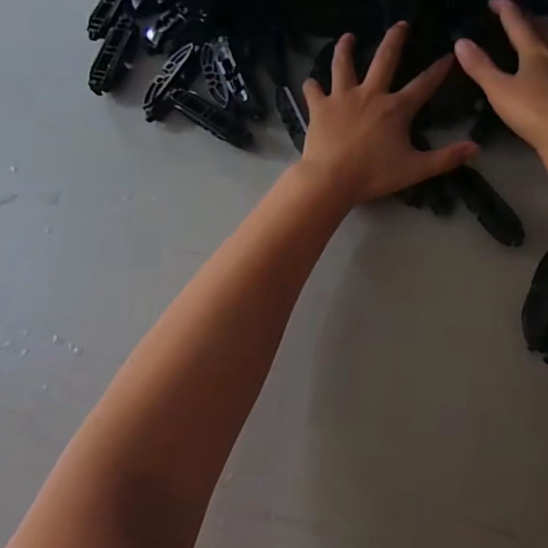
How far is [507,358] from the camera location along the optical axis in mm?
298

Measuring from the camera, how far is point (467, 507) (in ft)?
0.957

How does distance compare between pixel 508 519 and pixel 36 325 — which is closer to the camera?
pixel 508 519

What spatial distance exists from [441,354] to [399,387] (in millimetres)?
36

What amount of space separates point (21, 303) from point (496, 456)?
34.4 cm

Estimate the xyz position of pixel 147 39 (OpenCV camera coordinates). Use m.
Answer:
(-0.107, -0.212, 0.442)

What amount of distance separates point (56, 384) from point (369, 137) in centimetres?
27.1

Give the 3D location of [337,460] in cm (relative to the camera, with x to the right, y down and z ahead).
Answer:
(4.4, 11.4, 30.9)

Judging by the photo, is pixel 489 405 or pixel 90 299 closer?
pixel 489 405

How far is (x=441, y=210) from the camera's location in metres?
0.343

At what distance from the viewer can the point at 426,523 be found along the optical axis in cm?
29.5

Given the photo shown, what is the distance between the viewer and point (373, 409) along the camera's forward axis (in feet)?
1.026

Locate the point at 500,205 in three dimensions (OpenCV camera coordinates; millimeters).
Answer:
(162, -49, 312)

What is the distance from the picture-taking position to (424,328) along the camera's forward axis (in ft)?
1.035

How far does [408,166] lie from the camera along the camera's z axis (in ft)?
1.049

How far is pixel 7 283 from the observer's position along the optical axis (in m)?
0.402

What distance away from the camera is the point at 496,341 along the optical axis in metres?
0.303

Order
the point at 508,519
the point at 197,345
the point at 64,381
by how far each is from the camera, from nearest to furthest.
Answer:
the point at 197,345
the point at 508,519
the point at 64,381

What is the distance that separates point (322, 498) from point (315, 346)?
9.1 cm

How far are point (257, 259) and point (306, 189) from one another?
2.25 inches

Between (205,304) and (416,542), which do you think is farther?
(416,542)

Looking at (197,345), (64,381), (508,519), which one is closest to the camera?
(197,345)

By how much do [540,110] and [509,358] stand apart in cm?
16.7
